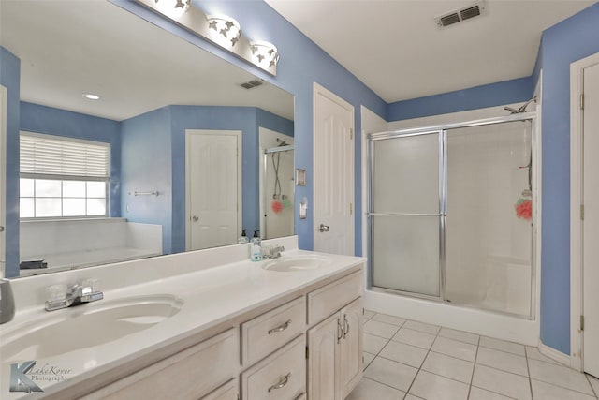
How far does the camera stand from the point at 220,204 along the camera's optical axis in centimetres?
154

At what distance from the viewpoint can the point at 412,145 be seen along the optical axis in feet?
9.74

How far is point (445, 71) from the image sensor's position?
9.38 feet

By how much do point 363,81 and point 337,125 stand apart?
0.87 meters

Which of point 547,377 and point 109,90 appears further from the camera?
point 547,377

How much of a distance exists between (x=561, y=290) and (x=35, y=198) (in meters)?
3.05

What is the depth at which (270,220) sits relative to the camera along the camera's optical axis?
1.86 meters

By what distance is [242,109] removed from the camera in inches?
65.3

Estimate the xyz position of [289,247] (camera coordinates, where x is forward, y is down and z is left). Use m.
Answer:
(2.01, 0.34, 0.07)

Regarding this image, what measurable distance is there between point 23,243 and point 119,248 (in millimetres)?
285

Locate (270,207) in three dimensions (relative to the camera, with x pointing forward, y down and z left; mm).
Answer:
(1852, 49, 194)

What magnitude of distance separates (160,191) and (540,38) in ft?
9.87

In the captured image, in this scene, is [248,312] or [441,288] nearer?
[248,312]

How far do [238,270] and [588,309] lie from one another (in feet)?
7.55

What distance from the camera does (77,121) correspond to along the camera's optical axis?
3.43 ft

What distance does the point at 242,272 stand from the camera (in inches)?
54.8

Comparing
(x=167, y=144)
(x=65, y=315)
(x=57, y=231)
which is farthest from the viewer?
(x=167, y=144)

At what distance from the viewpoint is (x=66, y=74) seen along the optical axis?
100 cm

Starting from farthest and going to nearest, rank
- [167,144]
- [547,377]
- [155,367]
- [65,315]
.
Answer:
[547,377] > [167,144] > [65,315] > [155,367]

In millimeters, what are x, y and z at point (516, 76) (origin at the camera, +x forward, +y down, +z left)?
(2945, -1291, -2264)

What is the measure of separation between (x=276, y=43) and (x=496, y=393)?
260cm

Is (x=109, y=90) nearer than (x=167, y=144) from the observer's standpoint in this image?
Yes

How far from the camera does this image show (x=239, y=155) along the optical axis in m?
1.62
